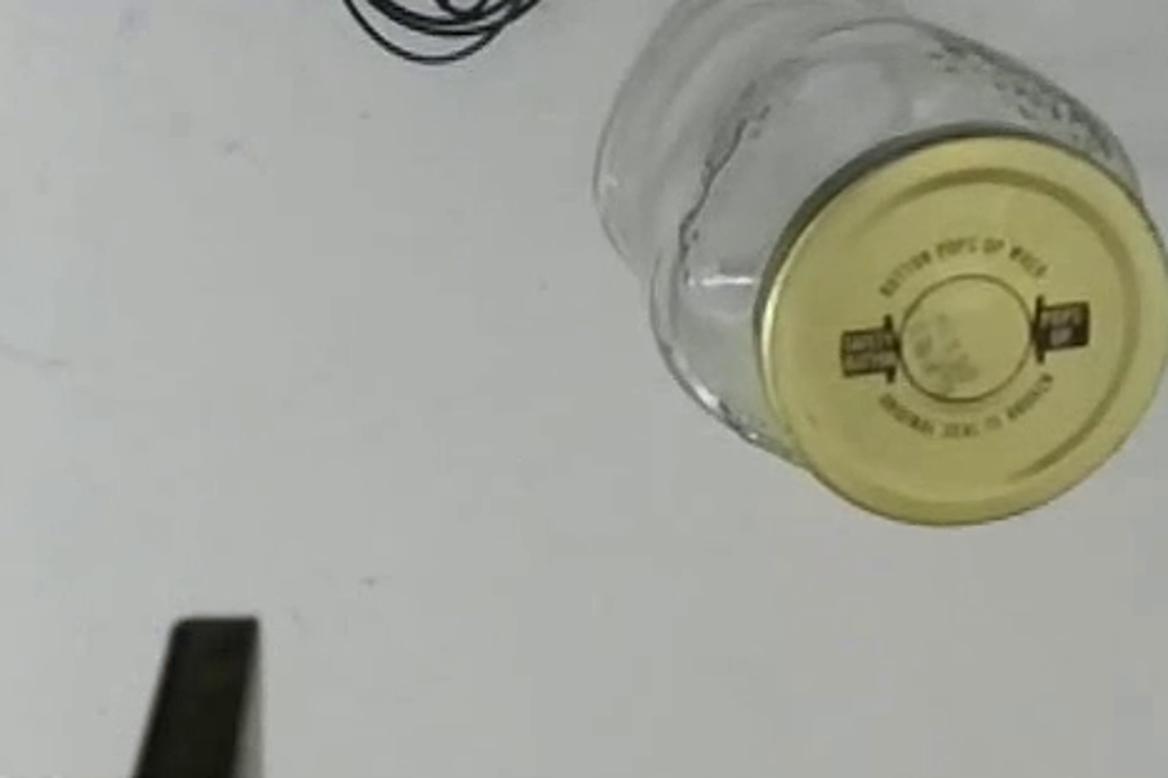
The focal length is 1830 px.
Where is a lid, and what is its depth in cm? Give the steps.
Pixel: (971, 296)
Endpoints: (966, 136), (966, 521)
Span in the image = 521 − 136 = 385 px
Physical span ≈ 6.4 cm
Depth = focal length × physical span / span in the image = 1830 × 6.4 / 385 = 30.4 cm
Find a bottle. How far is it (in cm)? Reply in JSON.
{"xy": [871, 203], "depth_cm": 29.4}
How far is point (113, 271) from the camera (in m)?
0.478
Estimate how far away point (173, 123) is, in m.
0.464
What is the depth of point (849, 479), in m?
0.308
